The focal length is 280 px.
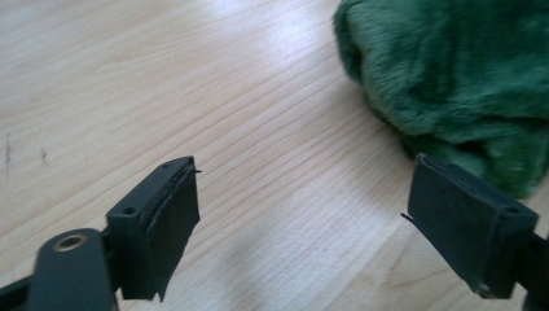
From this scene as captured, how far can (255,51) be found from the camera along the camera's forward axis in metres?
0.205

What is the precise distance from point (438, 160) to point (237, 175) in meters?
0.094

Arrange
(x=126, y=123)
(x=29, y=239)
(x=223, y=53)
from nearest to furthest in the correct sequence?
(x=29, y=239) < (x=126, y=123) < (x=223, y=53)

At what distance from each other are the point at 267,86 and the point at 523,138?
0.132 meters

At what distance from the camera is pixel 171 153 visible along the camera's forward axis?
0.162m

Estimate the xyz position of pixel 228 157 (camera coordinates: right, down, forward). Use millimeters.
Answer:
(-26, 1, 156)

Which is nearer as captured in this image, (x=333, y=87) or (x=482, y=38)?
(x=482, y=38)

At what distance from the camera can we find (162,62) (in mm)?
211

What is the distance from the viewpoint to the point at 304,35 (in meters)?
0.208

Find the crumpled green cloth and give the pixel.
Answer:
(453, 78)

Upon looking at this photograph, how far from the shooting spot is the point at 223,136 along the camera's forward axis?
16.4 centimetres

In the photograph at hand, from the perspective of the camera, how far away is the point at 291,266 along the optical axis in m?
0.120

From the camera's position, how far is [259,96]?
17.9 cm

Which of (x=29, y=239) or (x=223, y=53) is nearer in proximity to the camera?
(x=29, y=239)

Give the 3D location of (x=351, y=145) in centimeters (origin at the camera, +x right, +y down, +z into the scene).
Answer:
(4.1, -0.5, 15.0)

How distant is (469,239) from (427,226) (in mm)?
17

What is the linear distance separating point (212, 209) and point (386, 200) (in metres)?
0.084

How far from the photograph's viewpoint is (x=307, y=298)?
112 millimetres
